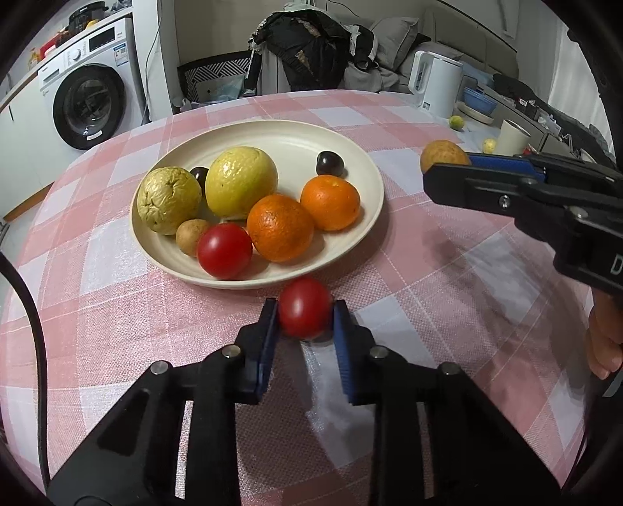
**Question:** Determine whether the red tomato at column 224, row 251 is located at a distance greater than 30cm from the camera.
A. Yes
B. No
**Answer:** B. No

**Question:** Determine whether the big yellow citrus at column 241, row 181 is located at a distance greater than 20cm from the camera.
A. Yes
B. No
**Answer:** B. No

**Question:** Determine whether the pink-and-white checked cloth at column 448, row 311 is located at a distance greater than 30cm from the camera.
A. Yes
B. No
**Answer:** B. No

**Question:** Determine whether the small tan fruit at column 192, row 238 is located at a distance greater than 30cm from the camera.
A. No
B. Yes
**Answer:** A. No

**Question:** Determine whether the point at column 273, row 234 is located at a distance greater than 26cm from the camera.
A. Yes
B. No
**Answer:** B. No

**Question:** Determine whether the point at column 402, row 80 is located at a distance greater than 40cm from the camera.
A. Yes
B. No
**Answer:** A. Yes

